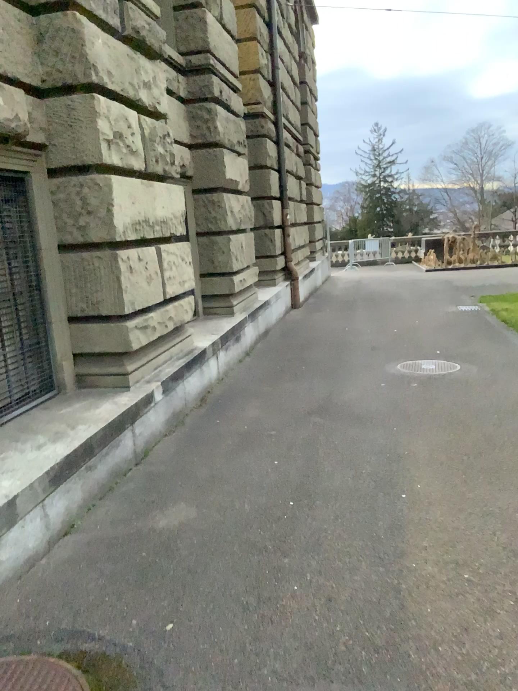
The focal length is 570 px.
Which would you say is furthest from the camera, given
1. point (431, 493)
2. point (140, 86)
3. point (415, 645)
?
point (140, 86)

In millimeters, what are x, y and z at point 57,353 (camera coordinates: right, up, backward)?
(-1427, -111, -4074)

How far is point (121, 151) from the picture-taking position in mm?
4188

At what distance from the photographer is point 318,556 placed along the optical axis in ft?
8.84

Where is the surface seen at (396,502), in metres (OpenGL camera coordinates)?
(0.77, -0.91, -3.20)

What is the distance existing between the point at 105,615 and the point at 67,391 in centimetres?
209

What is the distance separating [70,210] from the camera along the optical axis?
4.00 meters

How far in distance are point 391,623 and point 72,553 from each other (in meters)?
1.52

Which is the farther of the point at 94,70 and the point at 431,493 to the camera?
the point at 94,70

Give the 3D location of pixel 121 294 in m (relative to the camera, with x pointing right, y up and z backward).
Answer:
(-0.99, 0.32, -4.15)

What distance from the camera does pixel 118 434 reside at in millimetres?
3684

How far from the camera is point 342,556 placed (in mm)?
2686

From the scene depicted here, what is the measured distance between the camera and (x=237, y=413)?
16.0 feet

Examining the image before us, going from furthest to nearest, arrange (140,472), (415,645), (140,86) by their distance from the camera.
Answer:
1. (140,86)
2. (140,472)
3. (415,645)

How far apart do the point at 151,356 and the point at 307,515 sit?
7.29 ft

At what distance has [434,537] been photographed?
9.21 feet

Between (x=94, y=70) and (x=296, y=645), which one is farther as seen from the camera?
(x=94, y=70)

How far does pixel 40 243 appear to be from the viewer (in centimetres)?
394

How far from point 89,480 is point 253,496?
3.09 feet

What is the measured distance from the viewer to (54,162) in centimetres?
387

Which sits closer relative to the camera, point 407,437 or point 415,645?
point 415,645

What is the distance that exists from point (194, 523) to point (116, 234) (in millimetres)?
2173

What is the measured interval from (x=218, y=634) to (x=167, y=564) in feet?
1.82
